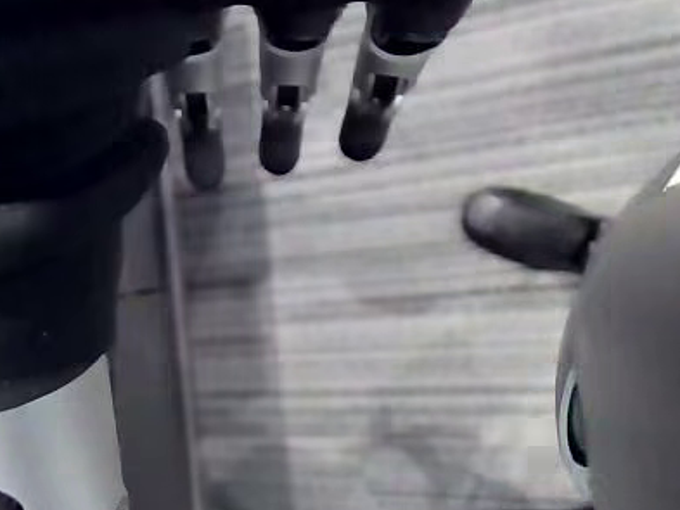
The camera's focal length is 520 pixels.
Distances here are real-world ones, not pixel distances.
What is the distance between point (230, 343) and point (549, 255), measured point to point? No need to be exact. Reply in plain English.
approx 0.37 m
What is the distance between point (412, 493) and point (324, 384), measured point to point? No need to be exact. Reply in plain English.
approx 0.15 m
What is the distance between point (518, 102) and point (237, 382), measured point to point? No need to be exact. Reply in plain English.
approx 0.45 m
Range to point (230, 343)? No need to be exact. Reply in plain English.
Its depth is about 0.64 m.
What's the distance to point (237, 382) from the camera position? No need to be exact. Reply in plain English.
Maybe 0.64 m.
